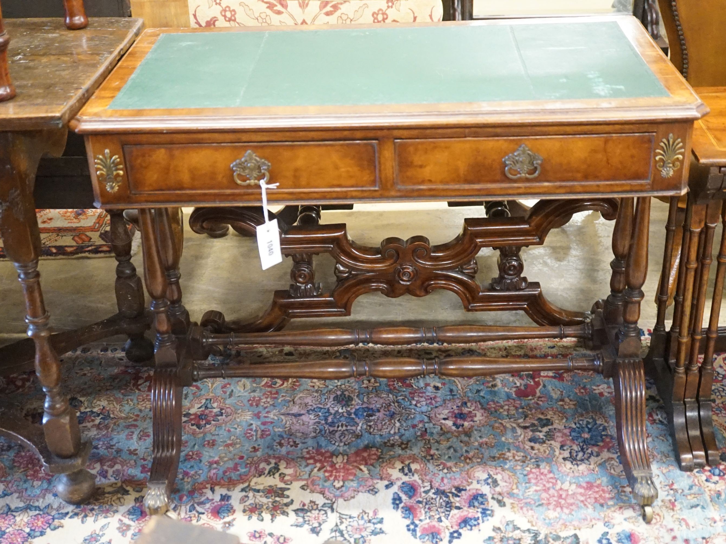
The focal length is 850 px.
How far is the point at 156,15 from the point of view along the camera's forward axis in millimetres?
3131

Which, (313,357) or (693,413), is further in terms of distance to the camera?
(313,357)

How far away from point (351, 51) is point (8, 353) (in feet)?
4.63

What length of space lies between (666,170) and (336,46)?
0.89 meters

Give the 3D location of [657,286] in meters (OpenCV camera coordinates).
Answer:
(1.07, 0.05, 3.08)

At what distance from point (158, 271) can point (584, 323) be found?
1.28m

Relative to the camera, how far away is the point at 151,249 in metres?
2.12

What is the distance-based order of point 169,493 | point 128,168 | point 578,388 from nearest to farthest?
point 128,168, point 169,493, point 578,388

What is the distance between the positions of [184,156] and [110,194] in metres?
0.18

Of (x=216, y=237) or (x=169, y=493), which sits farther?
(x=216, y=237)

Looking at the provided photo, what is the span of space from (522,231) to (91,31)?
1335 mm

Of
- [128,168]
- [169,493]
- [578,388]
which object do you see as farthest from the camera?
[578,388]

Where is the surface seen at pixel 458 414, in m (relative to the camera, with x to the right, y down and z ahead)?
(0.28, 0.42, 2.49)

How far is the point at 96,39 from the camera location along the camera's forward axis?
2282 mm

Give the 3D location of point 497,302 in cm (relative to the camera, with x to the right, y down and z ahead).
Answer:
(41, 9, 259)

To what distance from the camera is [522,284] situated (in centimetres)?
264

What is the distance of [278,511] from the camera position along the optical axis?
217 cm

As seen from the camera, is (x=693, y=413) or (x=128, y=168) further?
(x=693, y=413)

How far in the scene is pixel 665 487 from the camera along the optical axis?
2.20 meters

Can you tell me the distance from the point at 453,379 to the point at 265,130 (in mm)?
1188

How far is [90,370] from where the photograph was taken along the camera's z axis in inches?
108

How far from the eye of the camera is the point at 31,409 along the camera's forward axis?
8.47 feet

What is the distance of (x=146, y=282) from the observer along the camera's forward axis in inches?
86.4
